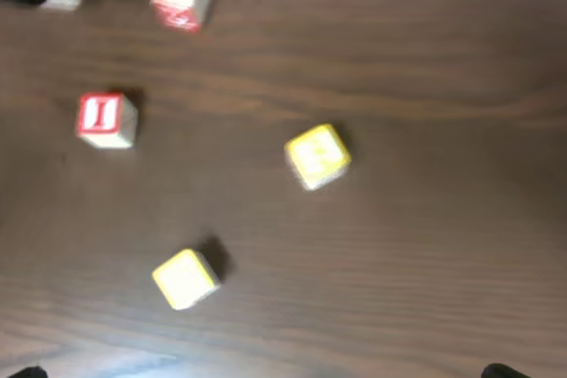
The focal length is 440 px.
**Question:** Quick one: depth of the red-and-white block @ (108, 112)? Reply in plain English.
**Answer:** From where the picture was taken, the red-and-white block @ (108, 112) is about 306 mm away.

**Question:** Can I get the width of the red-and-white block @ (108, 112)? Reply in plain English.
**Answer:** The width across the red-and-white block @ (108, 112) works out to 41 mm.

